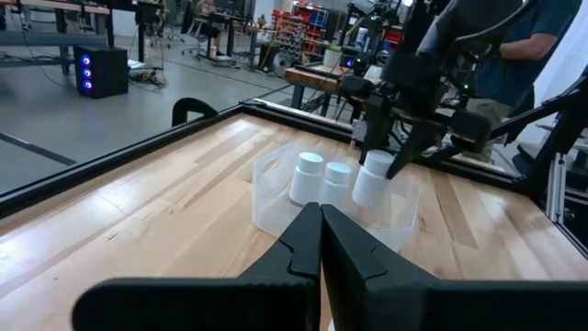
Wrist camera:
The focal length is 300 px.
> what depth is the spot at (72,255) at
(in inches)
around 11.5 inches
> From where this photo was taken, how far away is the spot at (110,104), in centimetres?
around 309.4 centimetres
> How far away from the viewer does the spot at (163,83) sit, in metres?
around 4.026 metres
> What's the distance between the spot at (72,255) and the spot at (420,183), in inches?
around 23.4 inches
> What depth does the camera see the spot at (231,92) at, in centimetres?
around 433.0 centimetres
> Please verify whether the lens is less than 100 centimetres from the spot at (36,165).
no
